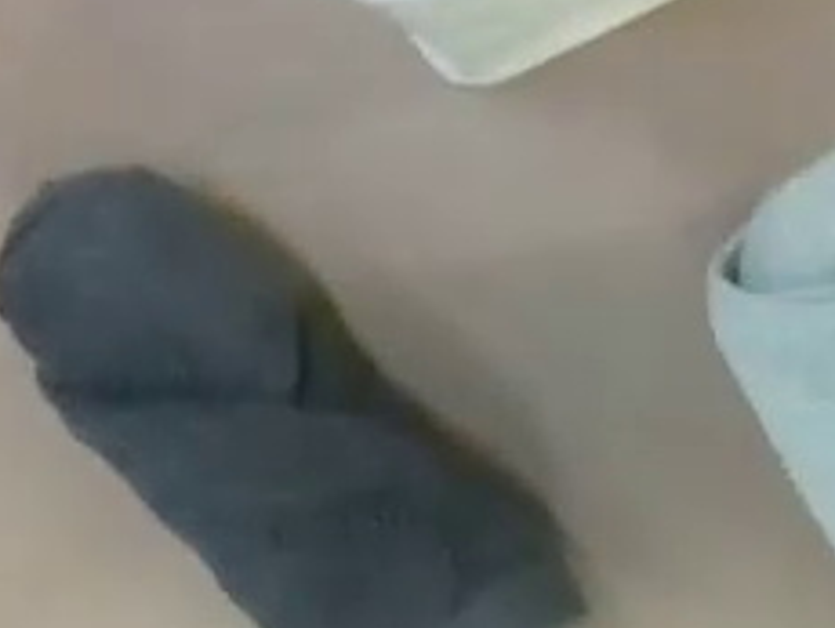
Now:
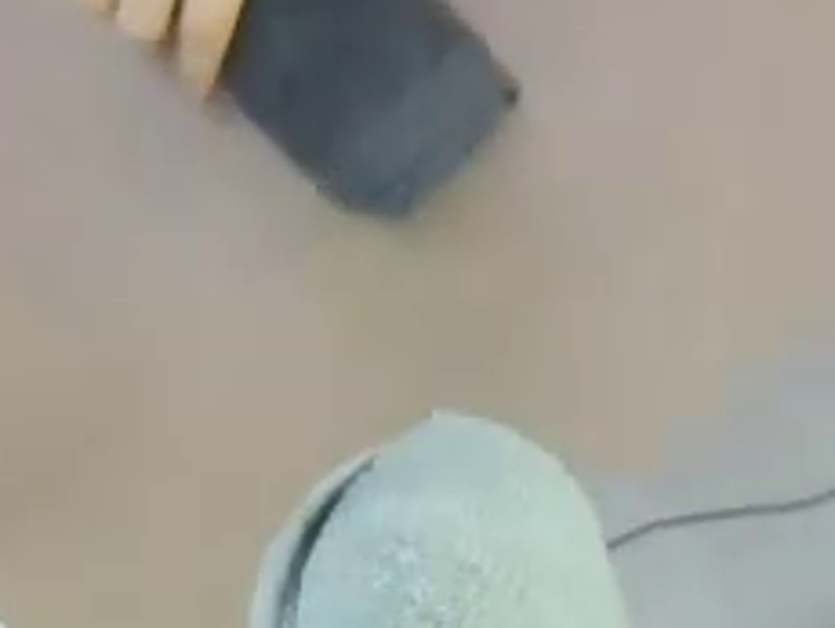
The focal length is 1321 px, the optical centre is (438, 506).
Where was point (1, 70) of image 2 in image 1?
out of view
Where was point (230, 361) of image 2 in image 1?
out of view
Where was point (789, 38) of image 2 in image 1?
out of view
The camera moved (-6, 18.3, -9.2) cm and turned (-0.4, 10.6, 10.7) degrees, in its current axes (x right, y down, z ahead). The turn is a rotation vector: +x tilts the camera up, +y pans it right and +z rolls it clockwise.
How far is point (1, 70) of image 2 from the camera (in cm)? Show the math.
Same point in image 1: out of view, so can't triangulate
Depth by eye ≈ 51.2 cm
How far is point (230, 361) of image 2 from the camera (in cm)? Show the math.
Same point in image 1: out of view, so can't triangulate
Depth by eye ≈ 54.9 cm
